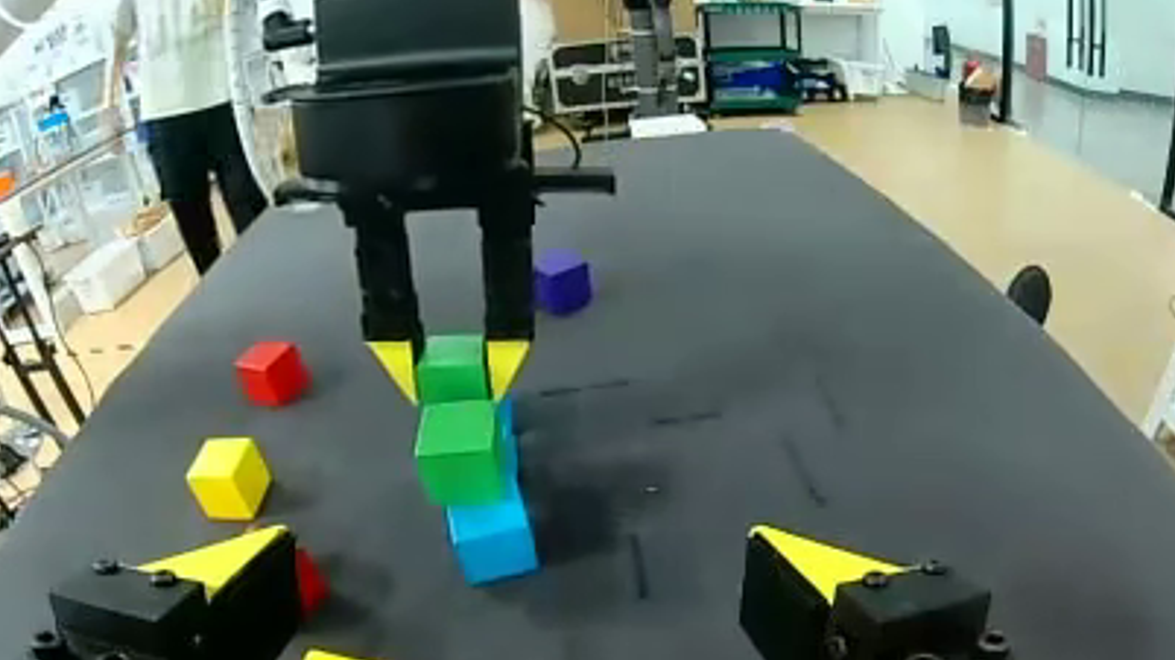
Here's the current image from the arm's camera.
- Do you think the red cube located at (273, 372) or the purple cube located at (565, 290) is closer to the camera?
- That's the red cube.
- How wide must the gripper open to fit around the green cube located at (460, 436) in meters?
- Around 0.032 meters across.
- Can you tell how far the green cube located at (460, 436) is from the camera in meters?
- Close to 0.228 meters.
